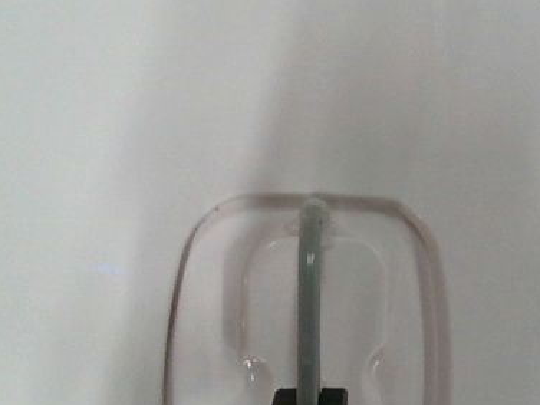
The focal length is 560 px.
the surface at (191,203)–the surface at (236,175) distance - 17 millimetres
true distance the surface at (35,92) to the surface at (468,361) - 166 millimetres
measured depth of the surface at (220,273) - 186 millimetres
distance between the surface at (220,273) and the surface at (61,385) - 56 millimetres
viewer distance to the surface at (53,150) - 177 millimetres
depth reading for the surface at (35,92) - 176 millimetres
